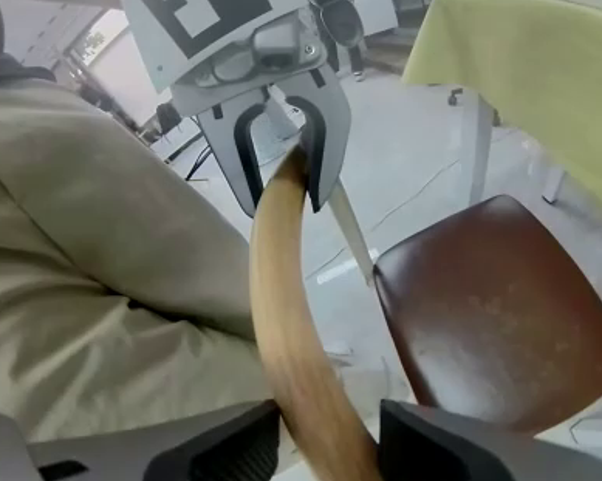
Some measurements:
please estimate depth for the spot at (314, 455)
A rough figure will do.
3 in
please estimate depth for the spot at (316, 107)
A rough figure will do.
6 in
please estimate depth for the spot at (208, 101)
A rough figure will do.
6 in
please estimate depth for the spot at (335, 419)
A rough figure will do.
3 in
